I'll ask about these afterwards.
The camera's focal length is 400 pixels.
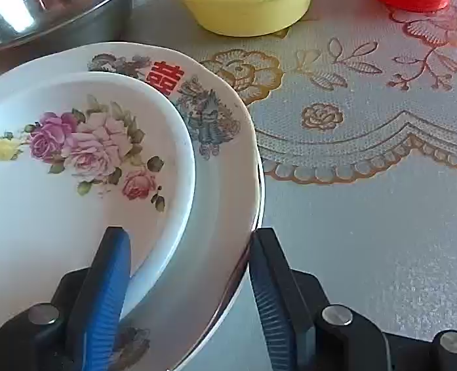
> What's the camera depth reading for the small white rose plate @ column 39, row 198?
16.5 cm
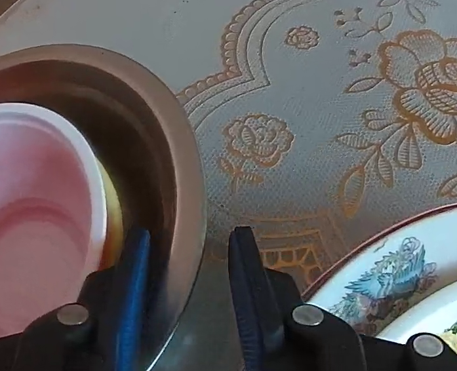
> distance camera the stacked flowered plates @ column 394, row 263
11.7 cm
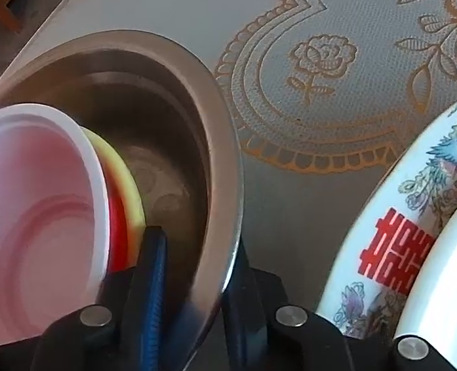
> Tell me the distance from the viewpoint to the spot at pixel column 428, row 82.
15.9 cm
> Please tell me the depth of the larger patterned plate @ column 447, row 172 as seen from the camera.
10.5 cm
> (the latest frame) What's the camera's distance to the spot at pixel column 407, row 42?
17.1 cm
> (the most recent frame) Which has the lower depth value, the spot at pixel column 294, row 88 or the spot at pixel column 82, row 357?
the spot at pixel column 82, row 357
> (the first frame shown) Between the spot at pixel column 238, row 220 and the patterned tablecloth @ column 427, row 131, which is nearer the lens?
the spot at pixel column 238, row 220
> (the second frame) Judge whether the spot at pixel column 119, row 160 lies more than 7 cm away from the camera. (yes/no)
yes
